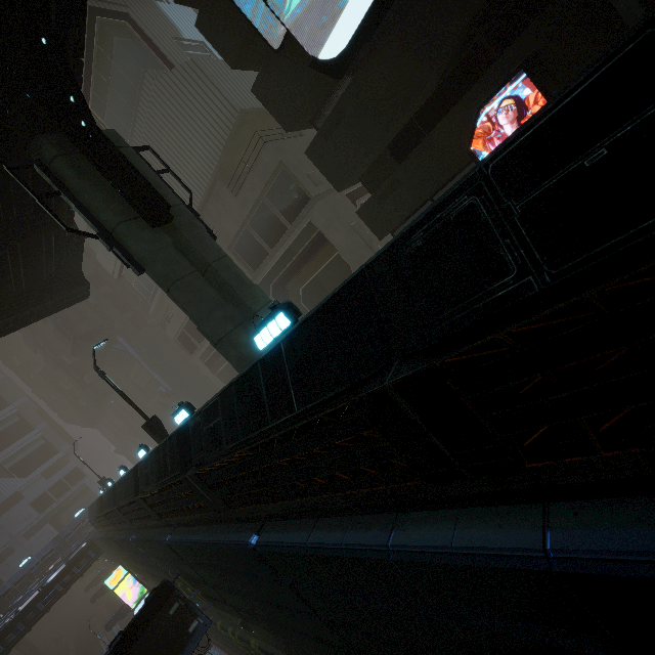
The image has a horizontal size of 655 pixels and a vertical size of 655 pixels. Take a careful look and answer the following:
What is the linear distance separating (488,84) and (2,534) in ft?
266

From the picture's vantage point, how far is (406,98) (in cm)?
1020

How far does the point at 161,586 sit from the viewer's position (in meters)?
10.8

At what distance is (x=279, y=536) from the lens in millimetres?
4879

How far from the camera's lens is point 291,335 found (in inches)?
154

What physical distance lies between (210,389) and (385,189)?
36396 mm

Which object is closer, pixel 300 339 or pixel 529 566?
pixel 529 566

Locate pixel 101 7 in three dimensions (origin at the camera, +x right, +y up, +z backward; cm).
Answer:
(-1343, 1903, -1948)

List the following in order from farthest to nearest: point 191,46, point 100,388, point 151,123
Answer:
point 100,388, point 191,46, point 151,123

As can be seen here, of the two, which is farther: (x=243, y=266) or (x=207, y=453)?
(x=243, y=266)

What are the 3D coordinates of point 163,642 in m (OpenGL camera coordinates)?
(-5.14, -9.84, -10.24)

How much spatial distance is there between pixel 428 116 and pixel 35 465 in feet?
259

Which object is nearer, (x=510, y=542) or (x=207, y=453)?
(x=510, y=542)

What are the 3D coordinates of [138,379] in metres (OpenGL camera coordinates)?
(-25.58, -7.00, -44.38)

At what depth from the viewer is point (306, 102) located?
1189cm

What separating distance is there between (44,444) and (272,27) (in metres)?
76.7

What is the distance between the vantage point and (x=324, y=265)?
20.4m

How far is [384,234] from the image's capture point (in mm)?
12852

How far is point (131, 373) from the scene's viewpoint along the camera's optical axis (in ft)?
144

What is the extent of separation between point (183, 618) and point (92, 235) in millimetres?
12137

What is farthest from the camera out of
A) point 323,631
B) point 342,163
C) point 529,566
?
point 342,163

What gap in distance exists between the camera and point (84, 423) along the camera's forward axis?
194 feet

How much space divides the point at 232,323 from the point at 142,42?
24.3 meters
